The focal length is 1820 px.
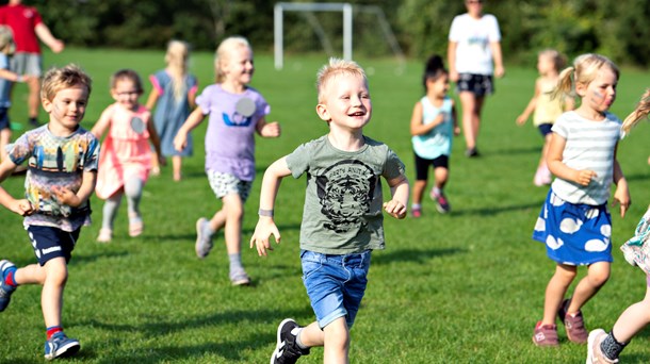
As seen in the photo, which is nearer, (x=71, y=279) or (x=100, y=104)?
(x=71, y=279)

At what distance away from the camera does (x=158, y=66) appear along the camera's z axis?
71.6 m

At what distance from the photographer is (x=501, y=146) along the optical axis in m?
31.0

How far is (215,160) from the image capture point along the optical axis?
45.9ft

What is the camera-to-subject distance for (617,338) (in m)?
9.12

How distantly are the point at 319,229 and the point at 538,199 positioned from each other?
12.8 metres

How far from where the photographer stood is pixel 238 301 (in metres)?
12.7

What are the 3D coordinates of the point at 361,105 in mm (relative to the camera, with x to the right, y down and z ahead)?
(170, -353, 8430)

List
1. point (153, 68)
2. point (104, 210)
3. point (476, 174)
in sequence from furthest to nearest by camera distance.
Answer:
1. point (153, 68)
2. point (476, 174)
3. point (104, 210)

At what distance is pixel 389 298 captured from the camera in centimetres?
1296

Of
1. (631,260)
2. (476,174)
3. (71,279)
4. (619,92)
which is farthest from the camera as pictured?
(619,92)

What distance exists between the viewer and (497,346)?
10.9 metres

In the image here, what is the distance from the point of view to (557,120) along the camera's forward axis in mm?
10664

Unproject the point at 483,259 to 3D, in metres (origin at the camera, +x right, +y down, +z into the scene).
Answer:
(1.35, 0.66, 15.55)

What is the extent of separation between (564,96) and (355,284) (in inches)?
112

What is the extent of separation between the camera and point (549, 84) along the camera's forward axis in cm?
2392

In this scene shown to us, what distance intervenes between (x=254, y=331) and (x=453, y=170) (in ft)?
46.6

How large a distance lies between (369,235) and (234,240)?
198 inches

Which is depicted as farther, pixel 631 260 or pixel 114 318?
pixel 114 318

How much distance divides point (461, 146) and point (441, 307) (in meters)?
18.2

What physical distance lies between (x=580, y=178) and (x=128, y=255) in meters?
6.06

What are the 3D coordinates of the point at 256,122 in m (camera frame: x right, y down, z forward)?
(-0.53, -0.46, 14.16)
